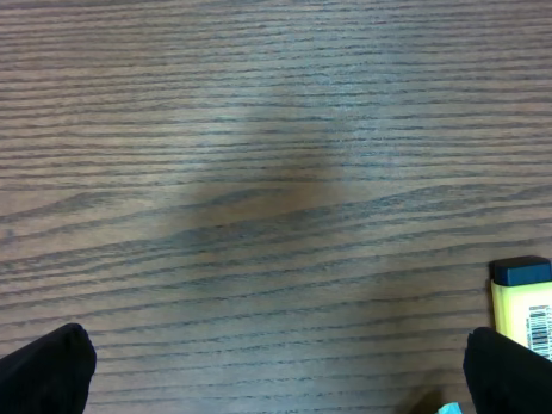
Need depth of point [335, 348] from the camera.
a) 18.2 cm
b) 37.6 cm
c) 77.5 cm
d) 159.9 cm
a) 18.2 cm
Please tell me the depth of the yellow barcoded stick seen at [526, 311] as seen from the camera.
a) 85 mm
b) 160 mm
b) 160 mm
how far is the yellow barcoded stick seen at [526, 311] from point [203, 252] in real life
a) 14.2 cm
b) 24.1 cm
a) 14.2 cm
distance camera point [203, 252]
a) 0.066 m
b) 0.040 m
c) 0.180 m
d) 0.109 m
c) 0.180 m
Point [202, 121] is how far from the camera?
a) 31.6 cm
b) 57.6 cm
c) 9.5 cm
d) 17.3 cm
d) 17.3 cm
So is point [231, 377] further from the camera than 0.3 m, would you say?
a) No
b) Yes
a) No
